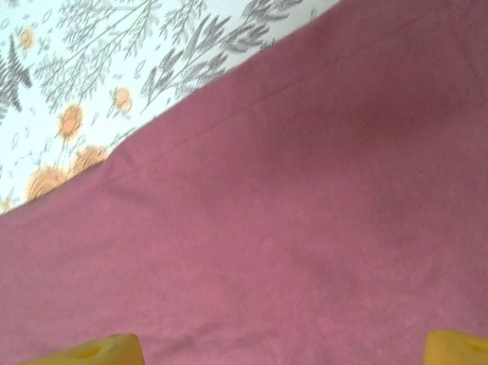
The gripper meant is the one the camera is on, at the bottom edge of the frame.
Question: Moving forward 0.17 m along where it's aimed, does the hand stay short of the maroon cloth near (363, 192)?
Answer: No

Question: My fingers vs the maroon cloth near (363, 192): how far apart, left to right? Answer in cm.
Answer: 4 cm right

